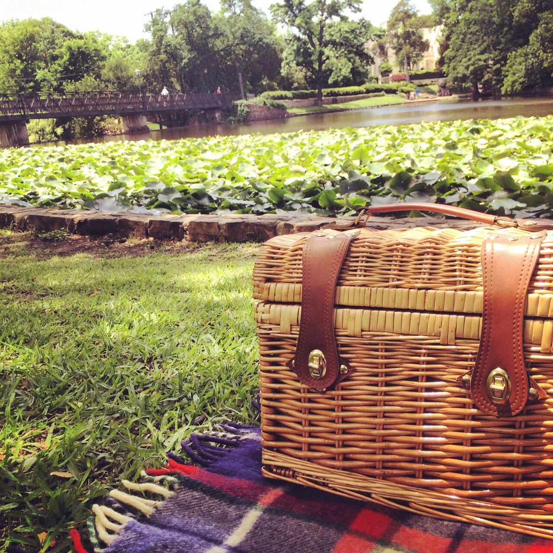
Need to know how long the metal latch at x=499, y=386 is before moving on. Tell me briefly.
Along its longest axis, the metal latch at x=499, y=386 measures 3.7cm.
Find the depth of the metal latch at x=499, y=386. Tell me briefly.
The camera sees the metal latch at x=499, y=386 at a depth of 71.8cm.
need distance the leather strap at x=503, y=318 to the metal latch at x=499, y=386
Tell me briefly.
As the crow flies, the leather strap at x=503, y=318 to the metal latch at x=499, y=386 is 6.7cm.
